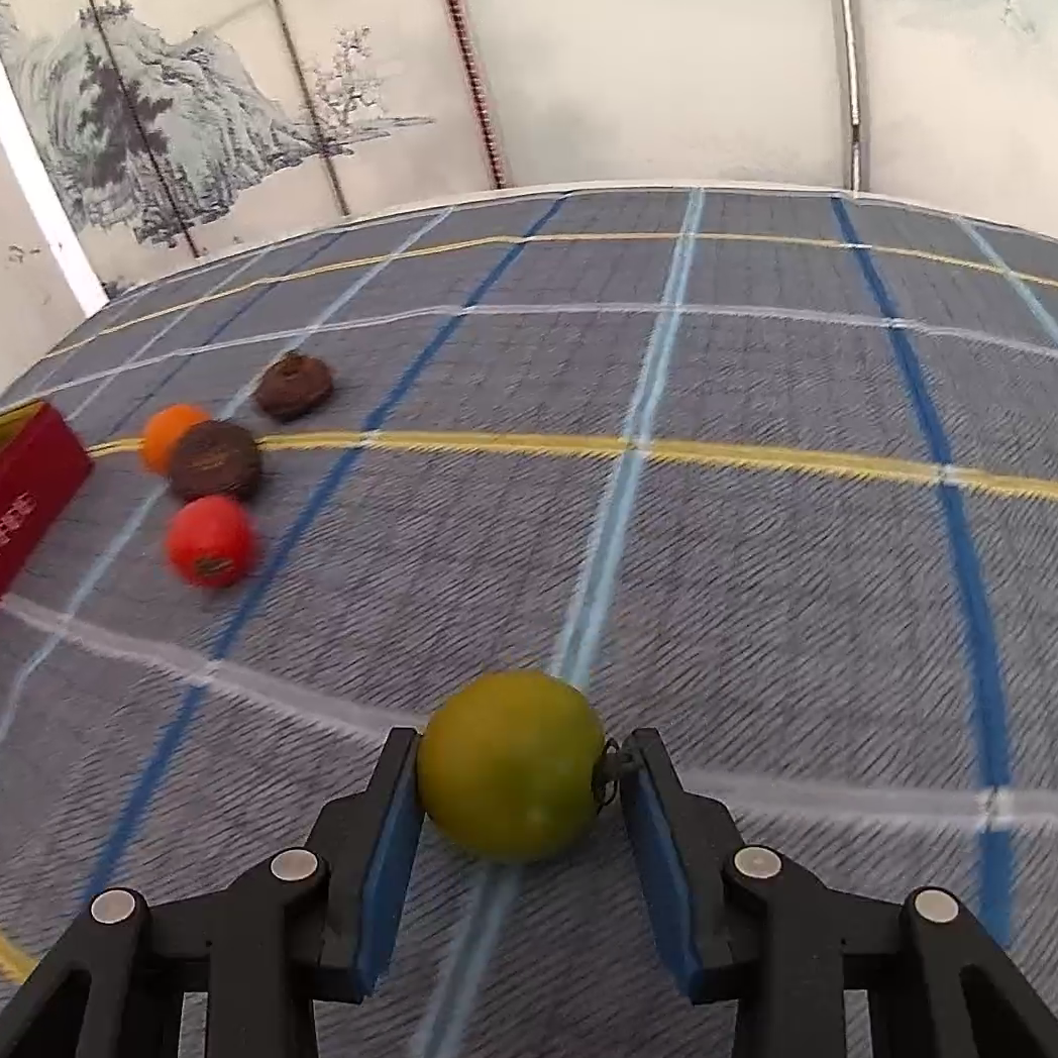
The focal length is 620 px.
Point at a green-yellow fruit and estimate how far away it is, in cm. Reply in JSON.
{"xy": [506, 765], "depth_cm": 10.0}
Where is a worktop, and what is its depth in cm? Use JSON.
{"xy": [826, 558], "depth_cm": 15.5}
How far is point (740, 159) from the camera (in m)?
0.624
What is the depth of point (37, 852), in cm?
13.8
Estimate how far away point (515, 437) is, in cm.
21.5
